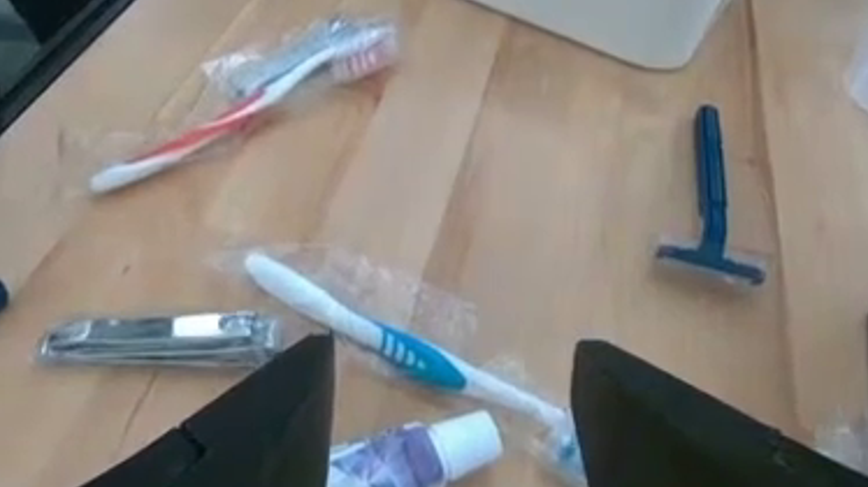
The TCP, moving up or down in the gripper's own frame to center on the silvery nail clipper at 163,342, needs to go 6 cm down.
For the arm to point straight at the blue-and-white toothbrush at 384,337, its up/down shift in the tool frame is 7 cm down.
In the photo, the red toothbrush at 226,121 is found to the left of the gripper.
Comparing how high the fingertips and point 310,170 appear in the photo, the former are lower.
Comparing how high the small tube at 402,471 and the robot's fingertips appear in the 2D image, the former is lower.
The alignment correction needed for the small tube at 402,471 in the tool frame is 1 cm to the left and 8 cm down.
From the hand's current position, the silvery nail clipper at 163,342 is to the left.
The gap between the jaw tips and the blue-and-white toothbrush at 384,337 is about 15 cm.
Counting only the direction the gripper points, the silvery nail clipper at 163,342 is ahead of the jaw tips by 13 cm.
